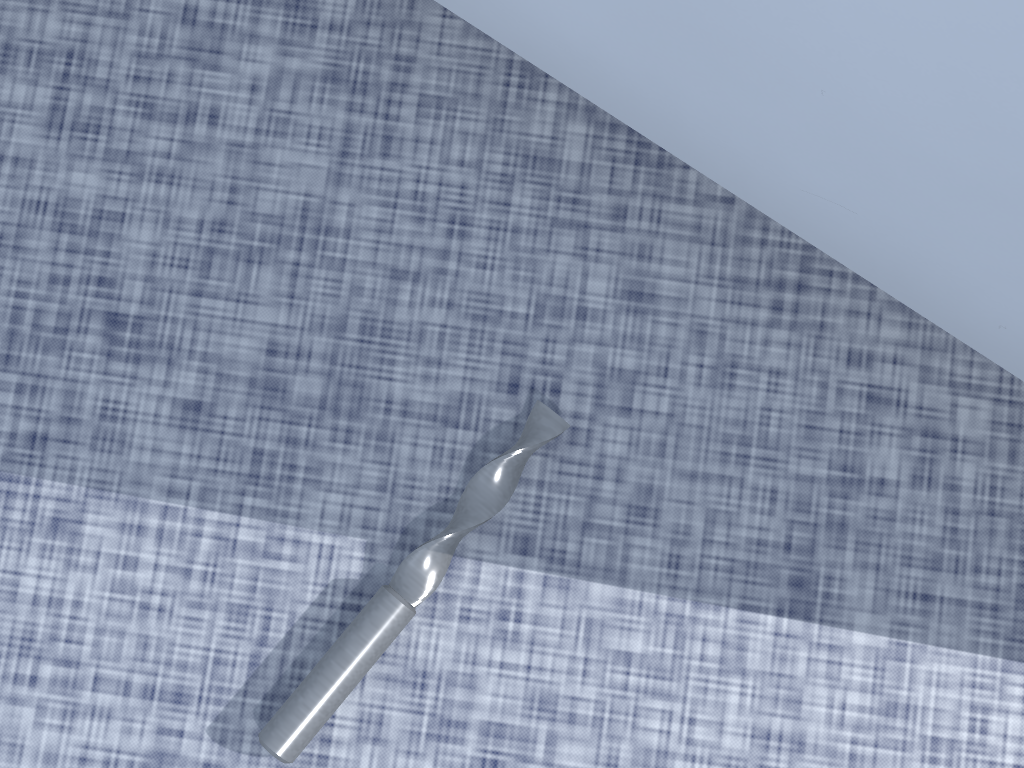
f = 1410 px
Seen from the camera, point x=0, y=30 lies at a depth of 0.314 m.
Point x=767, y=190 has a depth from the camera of 0.295 m.
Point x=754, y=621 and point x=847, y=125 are 0.107 m apart.
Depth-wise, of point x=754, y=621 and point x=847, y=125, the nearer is point x=847, y=125.
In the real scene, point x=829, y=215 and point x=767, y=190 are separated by 0.015 m, point to point.
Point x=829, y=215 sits 0.287 m from the camera.
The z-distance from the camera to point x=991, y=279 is 0.266 m.
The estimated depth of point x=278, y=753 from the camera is 0.281 m.
